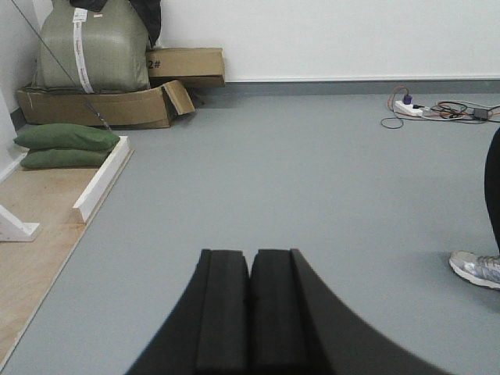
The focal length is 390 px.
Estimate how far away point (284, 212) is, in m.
1.648
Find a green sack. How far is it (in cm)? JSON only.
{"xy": [51, 136], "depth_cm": 192.3}
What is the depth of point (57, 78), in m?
2.193
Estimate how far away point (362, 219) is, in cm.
160.3
